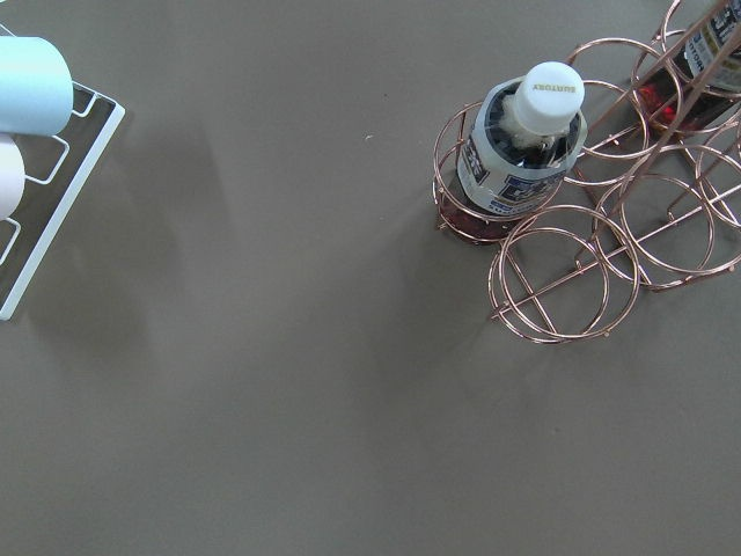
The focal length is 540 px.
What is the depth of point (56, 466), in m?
0.46
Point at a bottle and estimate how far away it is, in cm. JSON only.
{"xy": [523, 144], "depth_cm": 28.4}
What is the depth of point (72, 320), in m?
0.48
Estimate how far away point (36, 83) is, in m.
0.40
